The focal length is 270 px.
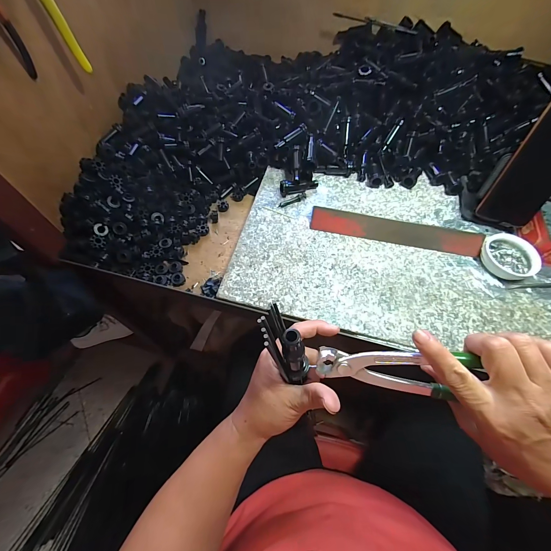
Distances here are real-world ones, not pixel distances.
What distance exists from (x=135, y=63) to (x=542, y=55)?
0.776m

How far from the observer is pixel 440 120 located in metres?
0.501

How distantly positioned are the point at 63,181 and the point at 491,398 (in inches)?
21.47

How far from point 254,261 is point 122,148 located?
276 millimetres

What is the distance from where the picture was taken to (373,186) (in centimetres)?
48.4

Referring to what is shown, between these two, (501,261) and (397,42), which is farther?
(397,42)

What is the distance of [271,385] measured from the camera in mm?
249

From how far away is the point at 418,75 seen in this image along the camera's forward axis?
1.639 feet

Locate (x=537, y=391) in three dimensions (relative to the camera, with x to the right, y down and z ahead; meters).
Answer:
(0.185, 0.082, 0.191)

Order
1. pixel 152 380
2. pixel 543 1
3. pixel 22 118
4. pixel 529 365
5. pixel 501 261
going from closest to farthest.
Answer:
1. pixel 529 365
2. pixel 22 118
3. pixel 501 261
4. pixel 543 1
5. pixel 152 380

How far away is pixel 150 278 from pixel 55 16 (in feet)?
1.028

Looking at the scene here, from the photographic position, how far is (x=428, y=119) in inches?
20.07

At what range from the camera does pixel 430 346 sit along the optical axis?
213 millimetres

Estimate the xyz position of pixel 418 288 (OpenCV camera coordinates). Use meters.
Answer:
(0.206, 0.019, 0.389)

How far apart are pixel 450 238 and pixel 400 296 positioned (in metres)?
0.134

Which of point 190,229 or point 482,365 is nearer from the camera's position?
point 482,365

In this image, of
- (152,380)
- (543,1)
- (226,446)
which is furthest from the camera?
(152,380)

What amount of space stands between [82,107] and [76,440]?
1105mm

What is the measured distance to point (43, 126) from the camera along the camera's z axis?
0.341 metres

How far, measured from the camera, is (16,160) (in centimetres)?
31.8

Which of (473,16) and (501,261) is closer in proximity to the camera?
(501,261)

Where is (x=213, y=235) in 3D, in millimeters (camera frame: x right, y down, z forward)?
(-104, -67, 450)

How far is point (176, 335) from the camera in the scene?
0.991 metres
